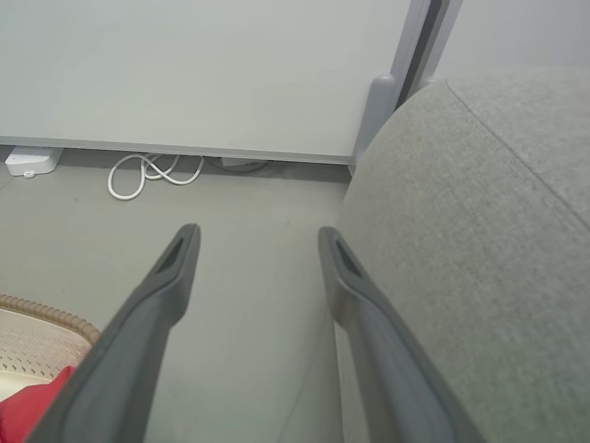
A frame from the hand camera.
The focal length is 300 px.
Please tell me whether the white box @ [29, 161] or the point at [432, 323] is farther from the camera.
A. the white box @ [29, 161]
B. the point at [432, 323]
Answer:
A
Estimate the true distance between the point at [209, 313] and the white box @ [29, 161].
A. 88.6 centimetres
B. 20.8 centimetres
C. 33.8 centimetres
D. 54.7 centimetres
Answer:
D
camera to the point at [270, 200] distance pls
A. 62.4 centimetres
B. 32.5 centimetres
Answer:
A
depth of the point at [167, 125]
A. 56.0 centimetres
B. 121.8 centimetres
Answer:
A
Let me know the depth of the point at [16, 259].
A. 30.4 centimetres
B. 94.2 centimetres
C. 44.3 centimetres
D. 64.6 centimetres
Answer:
C
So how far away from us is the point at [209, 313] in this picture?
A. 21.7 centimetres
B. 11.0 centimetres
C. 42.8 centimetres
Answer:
C
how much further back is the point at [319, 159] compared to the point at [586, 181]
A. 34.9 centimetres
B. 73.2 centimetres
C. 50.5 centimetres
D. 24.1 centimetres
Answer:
C
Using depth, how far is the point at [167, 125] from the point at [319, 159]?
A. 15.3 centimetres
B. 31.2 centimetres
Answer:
B
